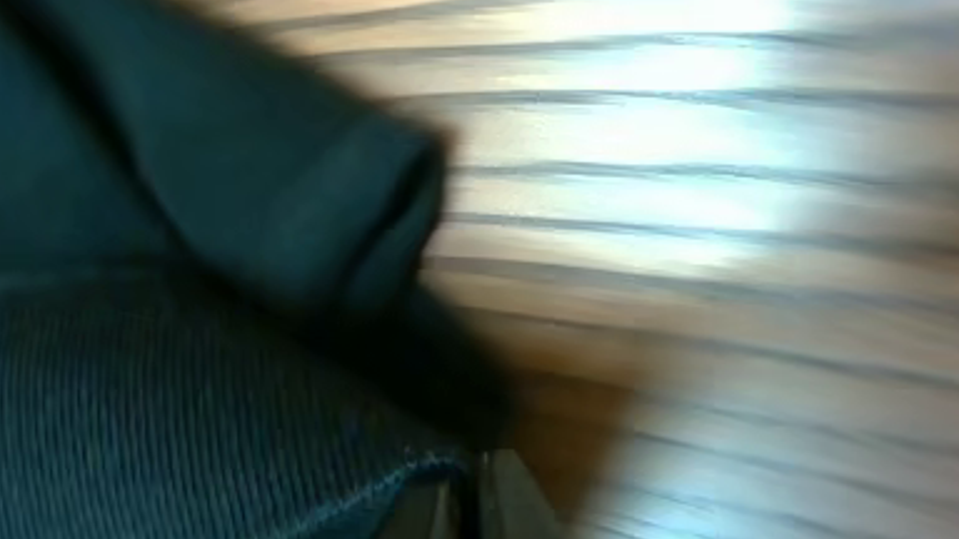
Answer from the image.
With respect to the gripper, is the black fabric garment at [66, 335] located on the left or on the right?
Left.

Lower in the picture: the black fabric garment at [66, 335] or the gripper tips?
The gripper tips.

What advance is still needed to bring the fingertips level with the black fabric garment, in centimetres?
Approx. 4.2 centimeters.

